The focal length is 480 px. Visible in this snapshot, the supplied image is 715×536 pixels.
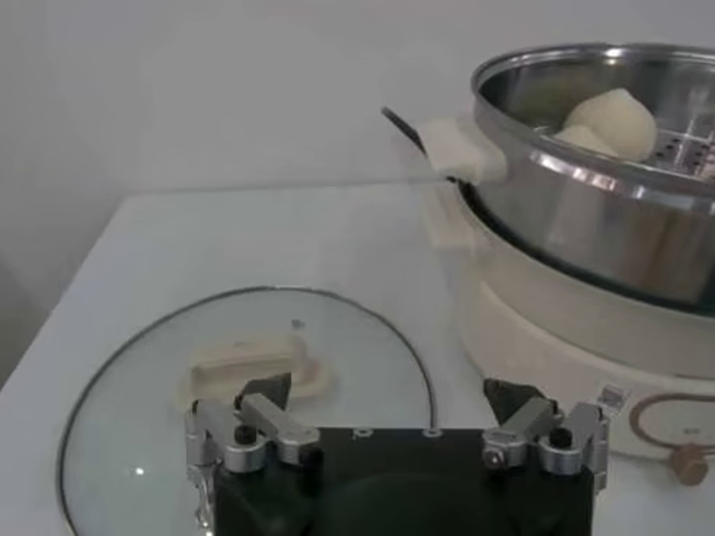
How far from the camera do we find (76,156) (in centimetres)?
61.8

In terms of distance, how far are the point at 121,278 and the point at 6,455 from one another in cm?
20.3

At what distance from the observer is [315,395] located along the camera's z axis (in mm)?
392

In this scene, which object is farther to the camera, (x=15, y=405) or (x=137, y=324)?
(x=137, y=324)

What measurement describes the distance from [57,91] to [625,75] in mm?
615

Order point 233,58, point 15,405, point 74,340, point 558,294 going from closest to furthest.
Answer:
point 558,294 < point 15,405 < point 74,340 < point 233,58

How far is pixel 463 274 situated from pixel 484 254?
0.052 m

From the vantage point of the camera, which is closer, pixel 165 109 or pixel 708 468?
pixel 708 468

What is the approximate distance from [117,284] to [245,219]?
170 millimetres

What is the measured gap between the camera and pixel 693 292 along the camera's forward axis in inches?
10.36

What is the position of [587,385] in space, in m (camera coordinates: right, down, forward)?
(0.159, 0.081, 0.327)

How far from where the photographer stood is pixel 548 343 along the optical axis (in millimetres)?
333

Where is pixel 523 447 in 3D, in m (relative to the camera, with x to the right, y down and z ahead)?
(0.053, 0.058, 0.152)

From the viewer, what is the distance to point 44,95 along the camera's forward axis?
57.3 cm

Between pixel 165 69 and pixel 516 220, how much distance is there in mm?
466

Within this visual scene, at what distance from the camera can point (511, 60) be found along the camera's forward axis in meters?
0.390

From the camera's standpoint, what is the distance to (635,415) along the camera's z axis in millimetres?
322

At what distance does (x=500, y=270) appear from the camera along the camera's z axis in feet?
1.134

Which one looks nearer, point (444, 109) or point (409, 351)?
point (409, 351)

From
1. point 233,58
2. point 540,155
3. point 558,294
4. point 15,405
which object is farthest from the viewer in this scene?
point 233,58

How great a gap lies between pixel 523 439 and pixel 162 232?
1.726 ft

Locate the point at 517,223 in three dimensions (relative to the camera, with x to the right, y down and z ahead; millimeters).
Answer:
(105, -29, 312)

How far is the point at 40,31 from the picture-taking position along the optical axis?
53.4 centimetres
